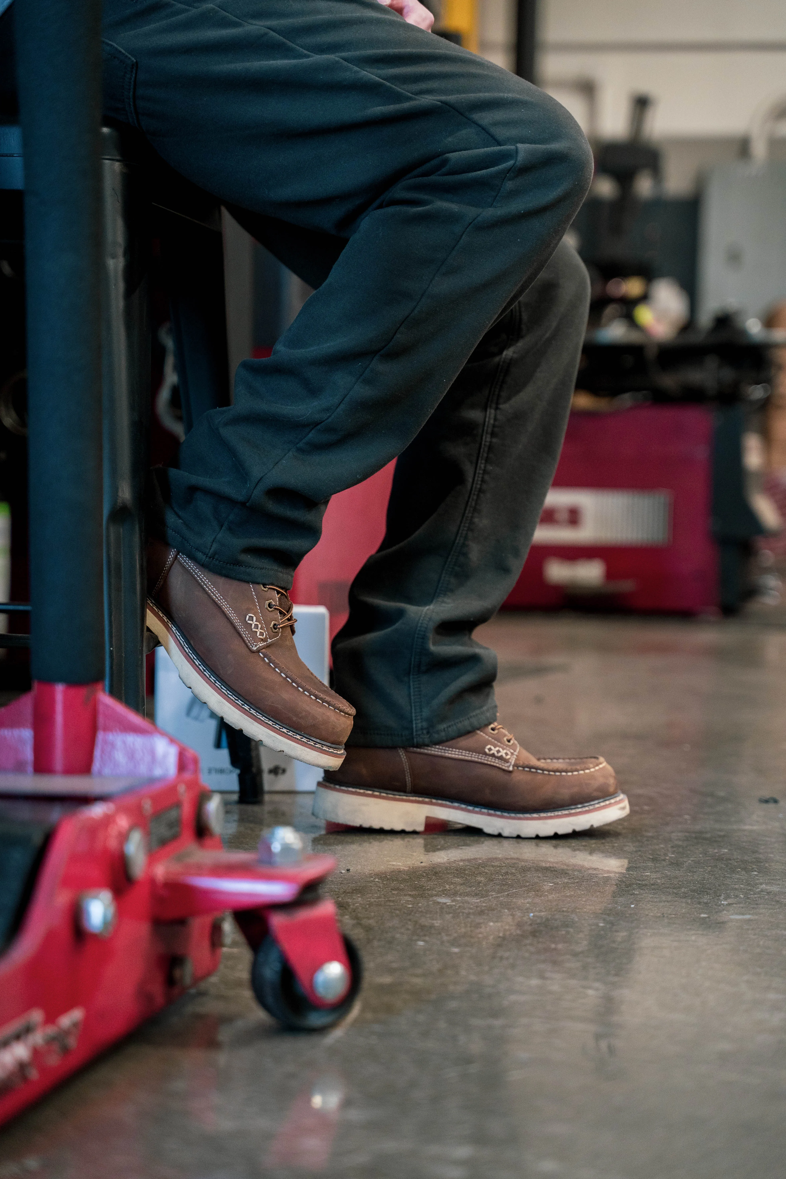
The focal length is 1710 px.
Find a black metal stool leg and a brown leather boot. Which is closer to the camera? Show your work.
Black metal stool leg: pixel (125, 415), depth: about 150.6 cm
Brown leather boot: pixel (471, 788), depth: about 170.1 cm
Compare the depths: 150.6 < 170.1
Closer: black metal stool leg
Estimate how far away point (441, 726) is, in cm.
169.9
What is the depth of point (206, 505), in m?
1.519
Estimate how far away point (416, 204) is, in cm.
148.1
